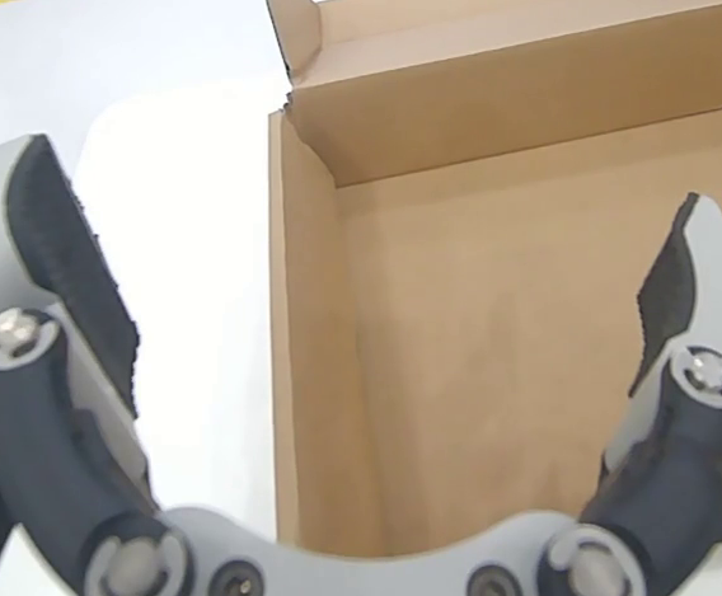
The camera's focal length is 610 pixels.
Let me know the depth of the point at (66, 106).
The z-distance from the camera to the point at (66, 106) is 1626 mm.
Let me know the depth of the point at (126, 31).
The z-distance from the camera to the point at (126, 31) is 1754 mm.
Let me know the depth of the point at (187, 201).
The z-distance from the camera to the point at (187, 201) is 378 mm.
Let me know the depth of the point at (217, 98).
The z-distance from the camera to the point at (217, 98) is 420 mm.
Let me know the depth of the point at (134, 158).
The z-distance from the camera to the point at (134, 158) is 402 mm.
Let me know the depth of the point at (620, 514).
The z-distance from the camera to the point at (620, 514) is 75 mm.
